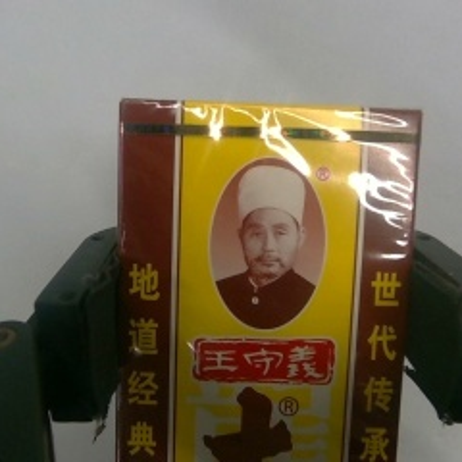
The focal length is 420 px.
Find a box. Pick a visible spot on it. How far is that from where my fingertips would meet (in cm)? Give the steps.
Where the fingertips would meet: at (251, 255), depth ≈ 11.2 cm
Box: at (266, 206), depth ≈ 7.8 cm
Ahead = object depth - fingertip depth = 7.8 - 11.2 = -3.4 cm
Right of the fingertips ≈ 0.0 cm
Down from the fingertips ≈ -1.1 cm
Total distance = sqrt(ahead^2 + right^2 + down^2) = sqrt((-3.4)^2 + 0.0^2 + (-1.1)^2) = 3.6 cm
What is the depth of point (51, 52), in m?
0.159
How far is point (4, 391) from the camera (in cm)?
5.4
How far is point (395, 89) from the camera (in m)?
0.150
